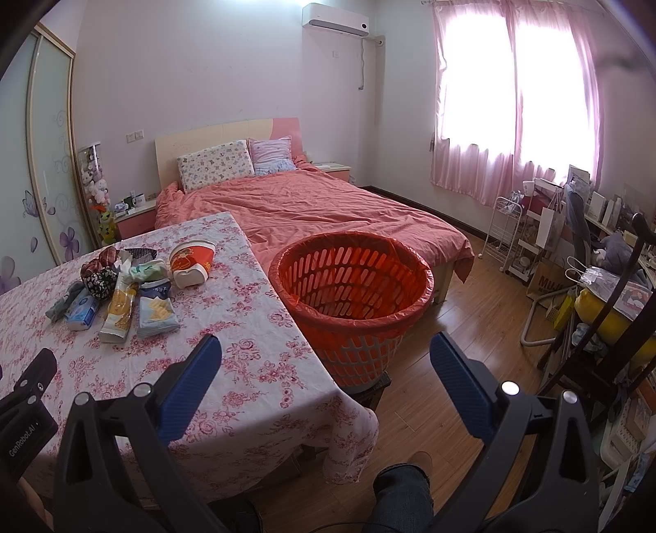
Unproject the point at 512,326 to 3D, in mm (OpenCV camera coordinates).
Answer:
(1131, 354, 1200)

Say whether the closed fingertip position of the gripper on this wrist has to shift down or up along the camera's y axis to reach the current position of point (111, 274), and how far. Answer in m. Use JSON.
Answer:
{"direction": "up", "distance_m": 0.026}

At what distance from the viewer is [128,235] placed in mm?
1645

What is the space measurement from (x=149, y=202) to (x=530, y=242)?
125.59 inches

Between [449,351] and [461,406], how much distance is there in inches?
0.94

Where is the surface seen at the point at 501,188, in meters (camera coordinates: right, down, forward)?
(1.550, -0.702, 1.765)

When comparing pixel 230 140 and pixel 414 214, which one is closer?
pixel 414 214

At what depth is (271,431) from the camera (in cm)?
20.4

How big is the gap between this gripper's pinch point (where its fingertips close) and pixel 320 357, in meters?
0.27

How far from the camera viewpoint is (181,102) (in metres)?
1.66

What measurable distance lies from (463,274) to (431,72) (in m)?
2.29

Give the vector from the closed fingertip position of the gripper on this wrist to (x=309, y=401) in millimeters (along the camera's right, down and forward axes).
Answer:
(-17, 90, 86)

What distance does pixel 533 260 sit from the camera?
4.957 feet

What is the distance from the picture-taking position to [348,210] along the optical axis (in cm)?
137.6

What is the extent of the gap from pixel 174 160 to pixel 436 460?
2708 mm

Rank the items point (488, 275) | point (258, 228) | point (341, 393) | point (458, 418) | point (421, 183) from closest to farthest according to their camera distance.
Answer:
1. point (341, 393)
2. point (458, 418)
3. point (258, 228)
4. point (488, 275)
5. point (421, 183)

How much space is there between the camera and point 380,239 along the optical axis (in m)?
0.51

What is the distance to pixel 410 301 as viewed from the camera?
460mm

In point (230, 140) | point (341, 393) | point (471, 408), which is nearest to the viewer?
point (471, 408)

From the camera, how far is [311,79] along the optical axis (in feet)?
7.28

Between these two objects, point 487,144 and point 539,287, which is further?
point 487,144

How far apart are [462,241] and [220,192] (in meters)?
1.70

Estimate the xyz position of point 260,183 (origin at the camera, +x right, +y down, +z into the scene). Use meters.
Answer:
(-0.529, -0.679, 1.914)

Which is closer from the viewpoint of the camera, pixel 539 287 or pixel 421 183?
pixel 539 287

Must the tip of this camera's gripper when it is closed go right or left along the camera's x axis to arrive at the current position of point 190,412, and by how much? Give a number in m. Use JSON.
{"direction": "left", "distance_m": 0.051}

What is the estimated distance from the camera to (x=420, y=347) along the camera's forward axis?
113.4cm

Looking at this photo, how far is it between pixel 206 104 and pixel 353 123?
1.78 metres
